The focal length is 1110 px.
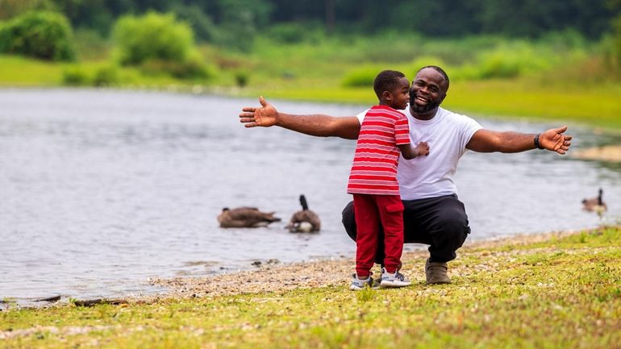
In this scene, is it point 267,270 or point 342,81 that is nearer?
point 267,270

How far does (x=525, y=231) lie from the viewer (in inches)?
694

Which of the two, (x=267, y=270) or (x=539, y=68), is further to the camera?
(x=539, y=68)

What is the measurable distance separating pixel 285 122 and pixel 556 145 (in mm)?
2279

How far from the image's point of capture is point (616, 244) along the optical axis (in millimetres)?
13562

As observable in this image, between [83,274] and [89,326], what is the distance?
193 inches

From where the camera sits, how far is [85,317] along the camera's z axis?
863cm

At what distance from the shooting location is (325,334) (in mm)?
7133

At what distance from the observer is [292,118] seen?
31.2ft

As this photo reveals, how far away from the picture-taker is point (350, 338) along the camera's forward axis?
276 inches

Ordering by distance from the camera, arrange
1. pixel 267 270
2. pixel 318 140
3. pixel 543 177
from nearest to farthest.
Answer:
pixel 267 270
pixel 543 177
pixel 318 140

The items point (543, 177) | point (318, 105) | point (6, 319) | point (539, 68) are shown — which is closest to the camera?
point (6, 319)

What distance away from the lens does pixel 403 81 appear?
934 centimetres

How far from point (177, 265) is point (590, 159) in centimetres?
1962

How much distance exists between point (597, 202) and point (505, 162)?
36.3ft

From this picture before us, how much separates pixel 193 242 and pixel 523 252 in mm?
5016

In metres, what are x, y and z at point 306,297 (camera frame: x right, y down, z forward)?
(-0.04, 1.06, 9.59)

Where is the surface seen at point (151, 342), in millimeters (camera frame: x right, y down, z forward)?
(-1044, 1105, 7297)

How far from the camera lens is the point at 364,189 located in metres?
9.33

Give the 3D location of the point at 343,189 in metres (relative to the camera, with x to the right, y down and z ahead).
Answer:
(0.70, 0.33, 23.72)

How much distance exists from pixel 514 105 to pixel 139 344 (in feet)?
151

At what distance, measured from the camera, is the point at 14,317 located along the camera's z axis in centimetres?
893
